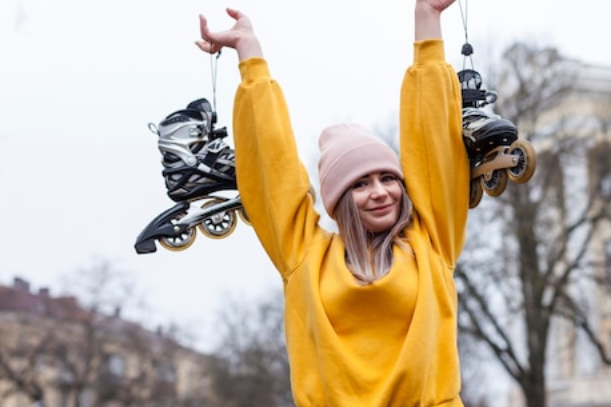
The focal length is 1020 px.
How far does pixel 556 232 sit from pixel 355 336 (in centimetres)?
2267

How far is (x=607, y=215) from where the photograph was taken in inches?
938

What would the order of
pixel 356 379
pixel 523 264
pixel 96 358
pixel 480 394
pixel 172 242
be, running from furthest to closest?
pixel 480 394
pixel 96 358
pixel 523 264
pixel 172 242
pixel 356 379

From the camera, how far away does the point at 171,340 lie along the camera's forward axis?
130ft

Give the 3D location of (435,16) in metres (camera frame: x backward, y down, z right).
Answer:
(-3.34, -0.61, 0.43)

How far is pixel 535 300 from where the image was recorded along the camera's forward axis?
23.3 metres

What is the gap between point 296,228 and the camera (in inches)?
128

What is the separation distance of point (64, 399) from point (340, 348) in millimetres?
34478

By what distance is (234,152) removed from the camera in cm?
360

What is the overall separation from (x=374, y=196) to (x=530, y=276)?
69.4 ft

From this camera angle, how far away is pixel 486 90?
3.51 m

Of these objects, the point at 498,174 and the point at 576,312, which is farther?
the point at 576,312

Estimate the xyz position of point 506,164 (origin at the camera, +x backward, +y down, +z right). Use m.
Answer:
(-3.25, -0.12, 0.64)

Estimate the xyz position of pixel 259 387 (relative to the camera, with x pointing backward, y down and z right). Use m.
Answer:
(-38.66, 6.97, -1.74)

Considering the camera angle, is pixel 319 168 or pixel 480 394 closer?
pixel 319 168

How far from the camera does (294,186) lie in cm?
327

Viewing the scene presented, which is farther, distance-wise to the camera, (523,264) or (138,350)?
(138,350)

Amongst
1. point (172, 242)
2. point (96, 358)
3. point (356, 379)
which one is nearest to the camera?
point (356, 379)

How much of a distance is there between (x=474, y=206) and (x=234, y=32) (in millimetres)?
1007

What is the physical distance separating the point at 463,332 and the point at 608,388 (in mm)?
14450

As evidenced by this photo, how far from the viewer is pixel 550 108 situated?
24111 millimetres

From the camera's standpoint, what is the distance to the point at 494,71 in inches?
938

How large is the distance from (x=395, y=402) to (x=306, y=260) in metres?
0.54
